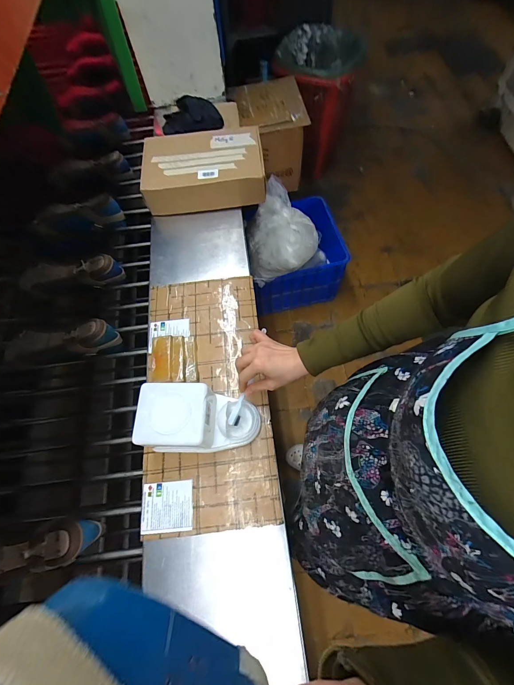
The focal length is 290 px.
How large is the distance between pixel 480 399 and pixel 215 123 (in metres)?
1.04

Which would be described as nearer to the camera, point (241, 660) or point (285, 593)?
point (241, 660)

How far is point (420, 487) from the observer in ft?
0.57

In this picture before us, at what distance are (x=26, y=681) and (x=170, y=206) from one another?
83.5cm

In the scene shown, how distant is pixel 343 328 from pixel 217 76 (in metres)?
1.05

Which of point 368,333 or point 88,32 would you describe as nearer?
point 368,333

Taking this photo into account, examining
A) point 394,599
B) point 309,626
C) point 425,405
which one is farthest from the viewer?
point 309,626

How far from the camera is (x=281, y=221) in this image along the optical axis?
1119 mm

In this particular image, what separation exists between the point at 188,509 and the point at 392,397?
0.37 m

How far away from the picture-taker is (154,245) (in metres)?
0.74

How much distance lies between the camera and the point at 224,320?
623 mm

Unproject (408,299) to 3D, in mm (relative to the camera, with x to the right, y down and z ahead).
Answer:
(212, -59, 403)

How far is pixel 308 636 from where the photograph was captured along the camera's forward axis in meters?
0.98

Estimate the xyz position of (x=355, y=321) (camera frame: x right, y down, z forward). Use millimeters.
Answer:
(145, -30, 424)

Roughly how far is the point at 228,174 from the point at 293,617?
0.88 m

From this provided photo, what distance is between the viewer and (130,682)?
79 millimetres

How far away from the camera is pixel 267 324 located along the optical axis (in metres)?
1.48

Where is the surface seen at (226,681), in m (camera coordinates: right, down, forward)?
(-0.011, 0.122, 0.099)

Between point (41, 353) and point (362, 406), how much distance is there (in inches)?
25.27

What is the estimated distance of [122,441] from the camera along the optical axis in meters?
0.58

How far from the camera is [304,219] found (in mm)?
1162

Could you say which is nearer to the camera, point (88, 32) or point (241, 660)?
point (241, 660)

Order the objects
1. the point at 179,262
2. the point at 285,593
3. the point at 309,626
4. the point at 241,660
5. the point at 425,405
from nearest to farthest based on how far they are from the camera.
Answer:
1. the point at 241,660
2. the point at 425,405
3. the point at 285,593
4. the point at 179,262
5. the point at 309,626
